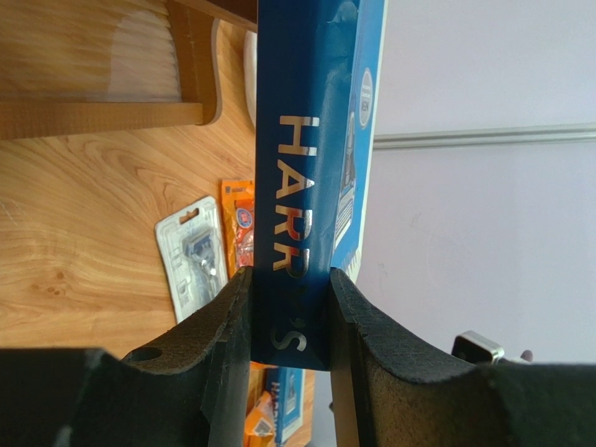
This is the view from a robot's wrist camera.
Give the depth of point [126, 337] relative to the camera. Give it in mm. Digits only.
327
Tell me the distance from the viewpoint to point [228, 164]. Give it in mm. Digits only.
493
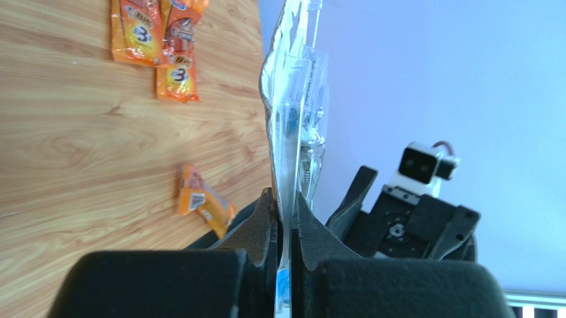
Give the depth of point [347, 16] relative to the camera. Give it in mm. Digits only.
759
Tell me the distance from the viewpoint to point [212, 173]. Give it in mm. Digits only.
511
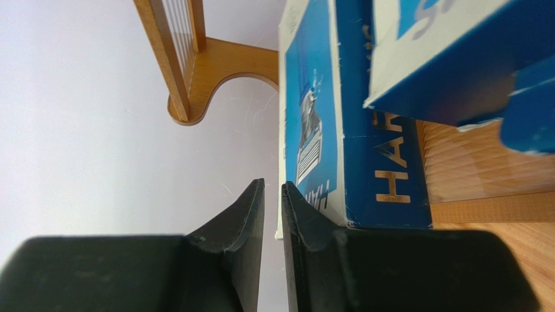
Give the depth of point [406, 142] relative to the camera. Give it in mm. Digits only.
101
Tell me the distance from the viewpoint to point [438, 152]. Give it in mm. Digits only.
316
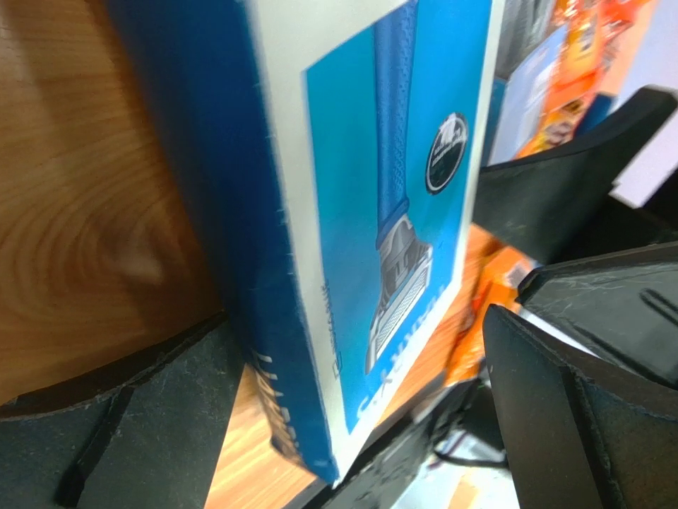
Give the depth of point [521, 453] relative to the camera. Give it in mm. Digits only.
109
Tell me the distance from the viewpoint to point [585, 112]. Give it in mm. Digits only.
322
